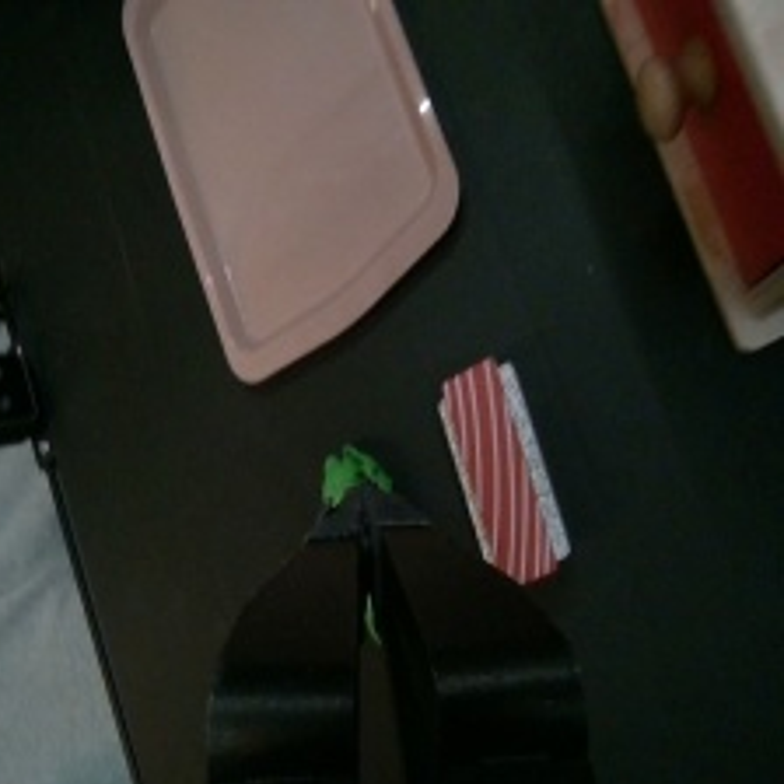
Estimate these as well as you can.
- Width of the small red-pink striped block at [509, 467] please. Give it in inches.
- About 1.4 in
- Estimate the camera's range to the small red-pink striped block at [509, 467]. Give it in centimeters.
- About 24.4 cm
